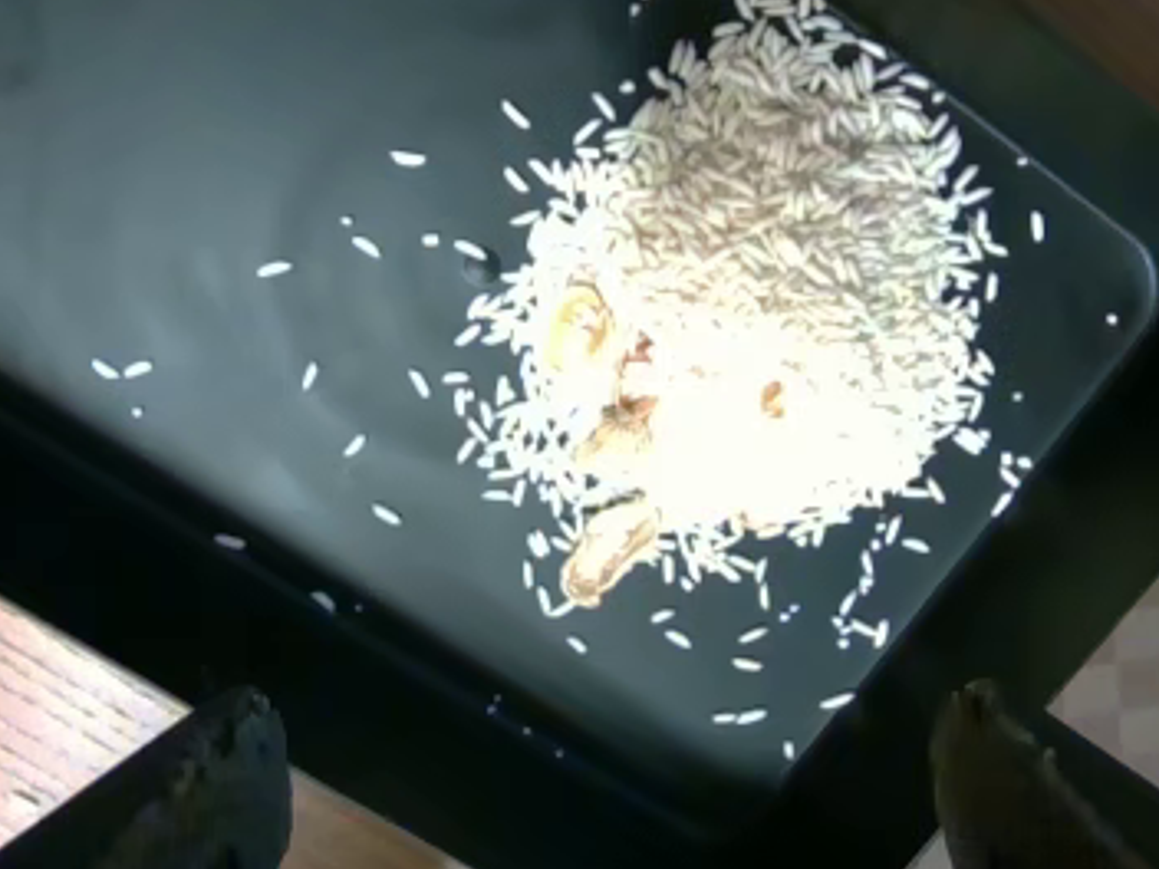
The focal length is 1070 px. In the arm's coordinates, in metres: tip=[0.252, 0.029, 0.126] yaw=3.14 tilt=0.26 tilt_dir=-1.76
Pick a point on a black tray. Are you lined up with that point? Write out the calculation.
Black tray: at (696, 854)
Where the gripper would land: (569, 401)
Error right in the image ≈ 0.029 m
Error up in the image ≈ -0.108 m
Image right, in the arm's axes = (cos(yaw), sin(yaw)) = (cos(3.14), sin(3.14)) = (-1.000, 0.002)
Image up, in the arm's axes = (-sin(yaw), cos(yaw)) = (-0.002, -1.000)
Move = error right * image right + error up * image up = 0.029 * (-1.000, 0.002) + (-0.108) * (-0.002, -1.000) = (-0.029, 0.108) m
New position = tip + move = (0.252, 0.029) + (-0.029, 0.108) = (0.223, 0.137) m
Length of the move = sqrt((-0.029)^2 + 0.108^2) = 0.112 m
Lined up (within 0.02 m)? 0.112 >= 0.02, so no
